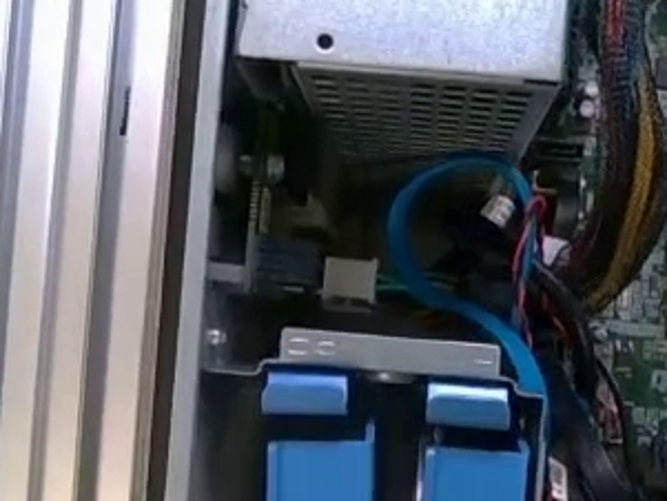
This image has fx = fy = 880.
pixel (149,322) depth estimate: 340 mm
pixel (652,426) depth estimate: 297 mm
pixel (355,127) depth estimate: 214 mm
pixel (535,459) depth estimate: 176 mm
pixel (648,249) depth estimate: 235 mm
